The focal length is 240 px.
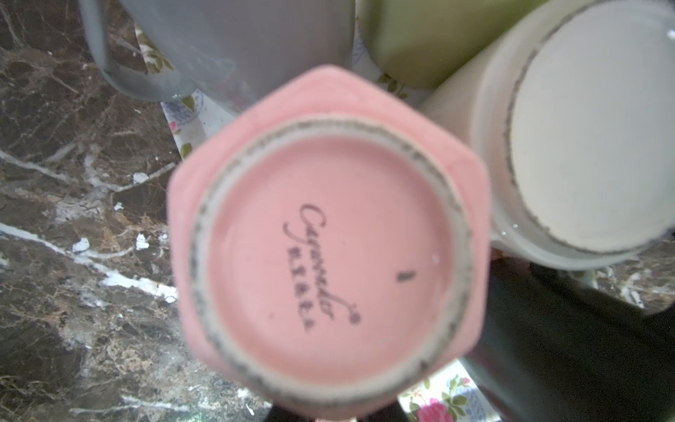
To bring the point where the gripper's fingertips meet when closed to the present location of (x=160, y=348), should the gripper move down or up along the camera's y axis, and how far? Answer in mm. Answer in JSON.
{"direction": "down", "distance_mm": 40}

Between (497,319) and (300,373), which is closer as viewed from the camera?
(300,373)

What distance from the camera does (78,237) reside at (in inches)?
6.03

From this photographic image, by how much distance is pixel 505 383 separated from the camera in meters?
0.114

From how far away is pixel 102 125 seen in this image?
146 millimetres

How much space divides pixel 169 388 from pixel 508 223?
227 millimetres

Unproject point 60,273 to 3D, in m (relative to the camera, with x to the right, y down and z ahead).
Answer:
(-0.183, 0.039, 0.155)

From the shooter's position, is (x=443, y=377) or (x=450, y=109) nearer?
(x=450, y=109)

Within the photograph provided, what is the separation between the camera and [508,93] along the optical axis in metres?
0.067

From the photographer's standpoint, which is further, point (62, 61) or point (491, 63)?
point (62, 61)

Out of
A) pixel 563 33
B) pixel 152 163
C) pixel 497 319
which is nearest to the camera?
pixel 563 33

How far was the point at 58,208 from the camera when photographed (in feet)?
0.495

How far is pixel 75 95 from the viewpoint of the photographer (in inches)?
5.66

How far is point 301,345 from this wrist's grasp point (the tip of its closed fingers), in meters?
0.058

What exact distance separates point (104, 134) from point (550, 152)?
0.223 m

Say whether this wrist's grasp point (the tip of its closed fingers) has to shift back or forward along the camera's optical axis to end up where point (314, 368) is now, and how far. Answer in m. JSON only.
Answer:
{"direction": "back", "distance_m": 0.051}

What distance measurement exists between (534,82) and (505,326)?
10.8 centimetres

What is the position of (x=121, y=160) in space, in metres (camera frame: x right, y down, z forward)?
(-0.137, -0.029, 0.149)

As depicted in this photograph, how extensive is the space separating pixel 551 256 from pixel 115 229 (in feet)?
0.748

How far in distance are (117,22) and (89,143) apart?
7.0 centimetres

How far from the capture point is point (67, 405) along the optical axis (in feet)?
0.545

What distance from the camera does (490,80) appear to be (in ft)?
0.228

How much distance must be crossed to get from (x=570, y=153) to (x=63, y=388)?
30.7cm

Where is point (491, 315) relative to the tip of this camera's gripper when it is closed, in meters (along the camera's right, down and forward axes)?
(0.085, 0.003, 0.034)

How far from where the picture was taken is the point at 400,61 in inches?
4.84

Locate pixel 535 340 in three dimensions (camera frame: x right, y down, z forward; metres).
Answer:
(0.087, 0.054, 0.104)

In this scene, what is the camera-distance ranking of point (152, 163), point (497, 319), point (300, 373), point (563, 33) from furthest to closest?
point (152, 163)
point (497, 319)
point (563, 33)
point (300, 373)
